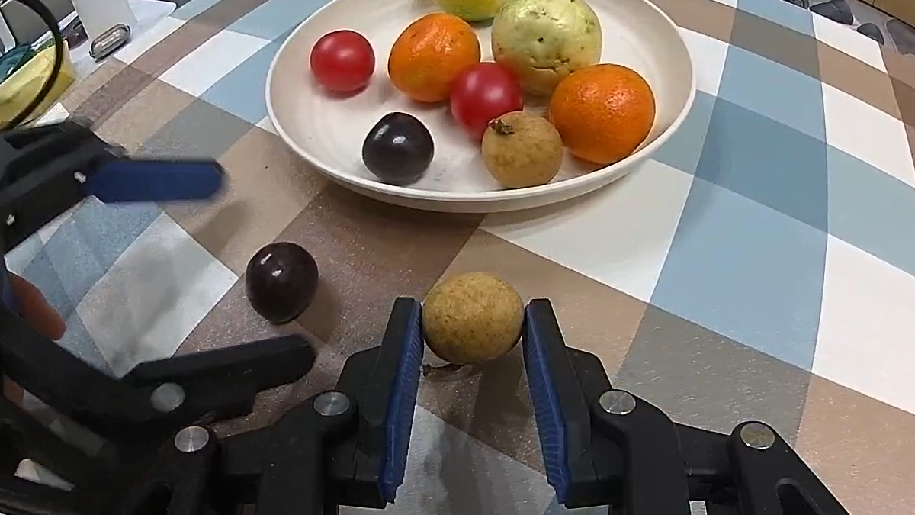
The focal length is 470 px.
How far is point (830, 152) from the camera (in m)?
0.18
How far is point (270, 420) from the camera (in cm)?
12.4
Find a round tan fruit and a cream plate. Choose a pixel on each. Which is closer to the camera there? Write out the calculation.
Round tan fruit: pixel (472, 312), depth ≈ 11.0 cm
Cream plate: pixel (324, 126), depth ≈ 20.5 cm
Comparison: 11.0 < 20.5
Closer: round tan fruit
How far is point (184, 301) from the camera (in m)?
0.15
